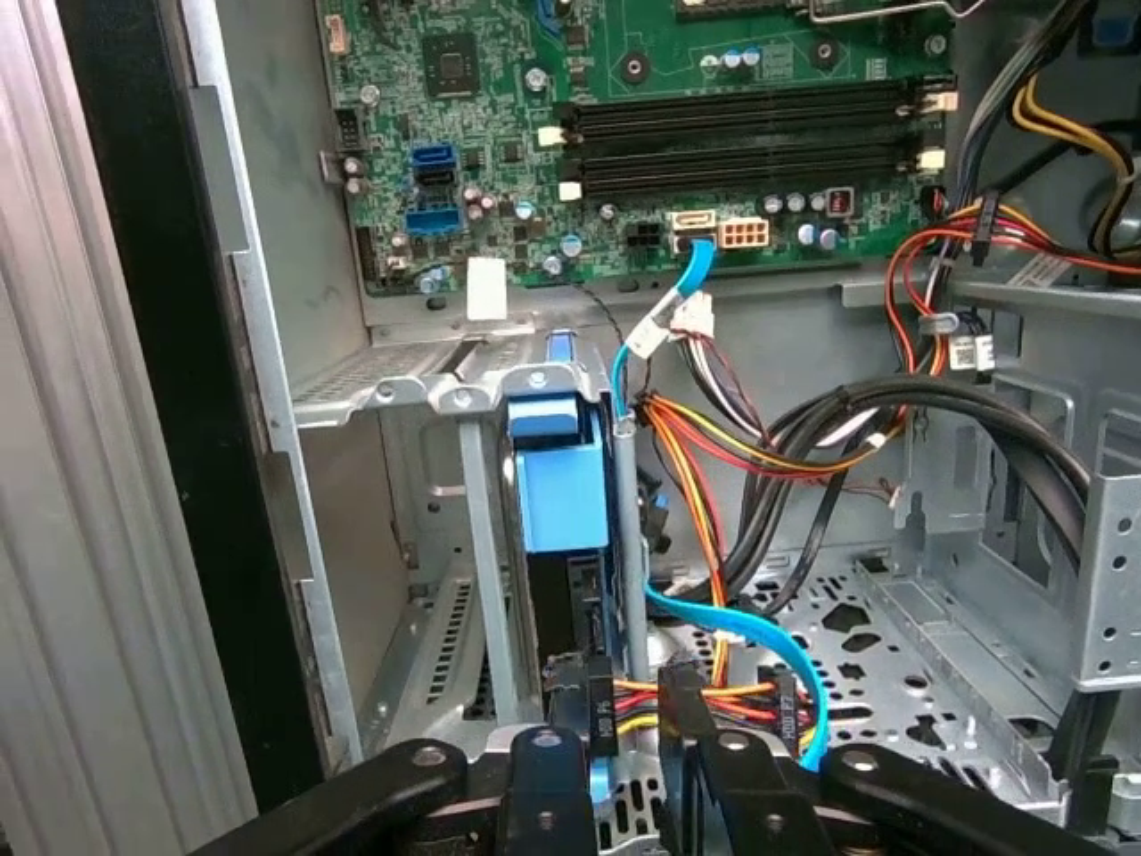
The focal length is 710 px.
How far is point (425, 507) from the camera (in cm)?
34.2
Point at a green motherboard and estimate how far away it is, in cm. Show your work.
Location: (557, 138)
Opposite edges: (339, 148), (942, 148)
Size in the image = 942 − 339 = 603 px
Physical size ≈ 23.5 cm
Depth = focal length × physical size / size in the image = 710 × 23.5 / 603 = 27.7 cm
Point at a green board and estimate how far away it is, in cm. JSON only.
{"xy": [446, 63], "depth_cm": 27.7}
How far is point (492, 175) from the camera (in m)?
0.289
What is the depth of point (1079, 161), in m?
0.301
